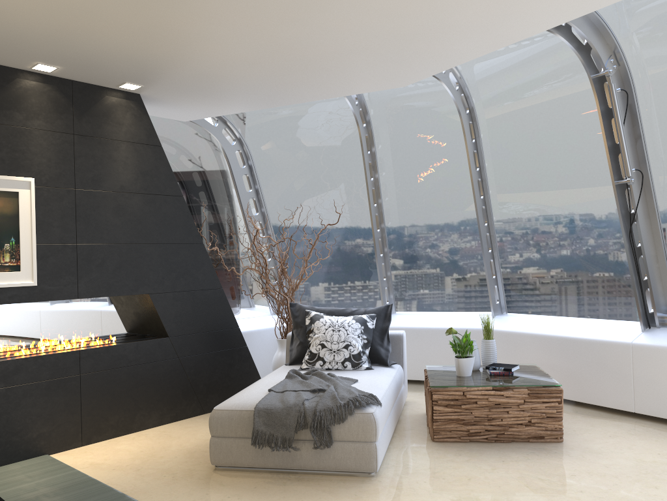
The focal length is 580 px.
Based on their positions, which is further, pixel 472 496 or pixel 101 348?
pixel 101 348

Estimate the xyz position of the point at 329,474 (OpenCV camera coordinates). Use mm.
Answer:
(-27, 1453, 3751)

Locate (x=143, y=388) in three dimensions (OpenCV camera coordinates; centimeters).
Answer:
(-163, 118, 495)

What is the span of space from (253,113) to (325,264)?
199cm

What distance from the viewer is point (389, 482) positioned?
142 inches

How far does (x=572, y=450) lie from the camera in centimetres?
407

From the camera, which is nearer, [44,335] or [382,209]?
[44,335]

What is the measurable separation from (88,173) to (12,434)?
2037 mm

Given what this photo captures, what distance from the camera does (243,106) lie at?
18.2 ft

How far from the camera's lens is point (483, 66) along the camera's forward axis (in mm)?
5399

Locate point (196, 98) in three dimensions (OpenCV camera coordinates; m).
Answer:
(-1.24, -1.37, 5.24)

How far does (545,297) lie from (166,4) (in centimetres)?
452

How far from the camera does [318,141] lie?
6678mm

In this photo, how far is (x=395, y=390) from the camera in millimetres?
4663

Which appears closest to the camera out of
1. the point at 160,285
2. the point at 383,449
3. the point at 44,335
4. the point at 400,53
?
the point at 383,449

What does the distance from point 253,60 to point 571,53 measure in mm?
2653

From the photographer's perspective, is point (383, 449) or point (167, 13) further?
point (383, 449)

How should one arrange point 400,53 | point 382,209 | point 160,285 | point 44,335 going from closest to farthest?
point 400,53, point 44,335, point 160,285, point 382,209

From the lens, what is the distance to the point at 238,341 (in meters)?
5.73

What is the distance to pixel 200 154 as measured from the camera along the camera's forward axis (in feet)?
21.7

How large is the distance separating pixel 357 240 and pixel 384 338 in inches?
74.4

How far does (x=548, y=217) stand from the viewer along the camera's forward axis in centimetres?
565

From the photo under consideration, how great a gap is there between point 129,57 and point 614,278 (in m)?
4.51
